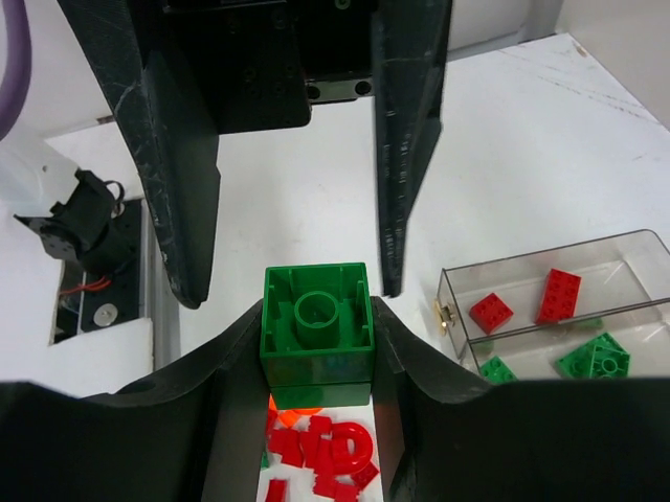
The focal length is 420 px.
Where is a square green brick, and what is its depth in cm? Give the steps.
Location: (317, 339)
Opposite edges: (310, 265), (320, 384)
Span in the image = √((320 − 310)² + (384 − 265)²) = 119 px
Physical span ≈ 3.7 cm
Depth = focal length × physical span / span in the image = 420 × 3.7 / 119 = 13.1 cm
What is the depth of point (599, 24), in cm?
62.4
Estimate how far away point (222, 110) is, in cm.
15.5
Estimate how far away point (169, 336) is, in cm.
49.4
